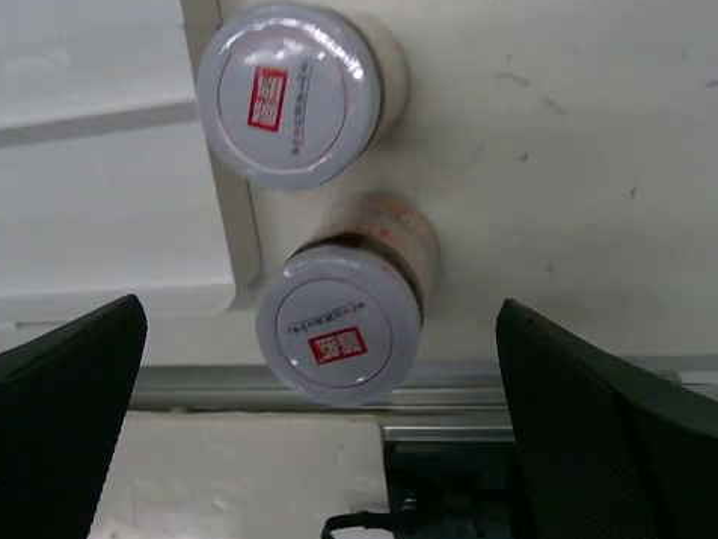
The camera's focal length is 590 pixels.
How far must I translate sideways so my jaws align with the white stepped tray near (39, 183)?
Something like 16.6 centimeters to the left.
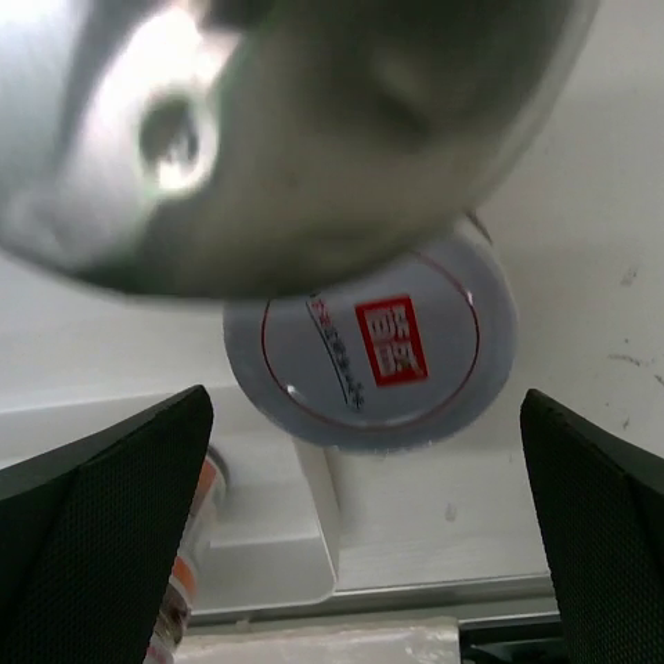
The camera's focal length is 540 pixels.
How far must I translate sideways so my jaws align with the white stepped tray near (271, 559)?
Something like 5.3 centimeters to the left.
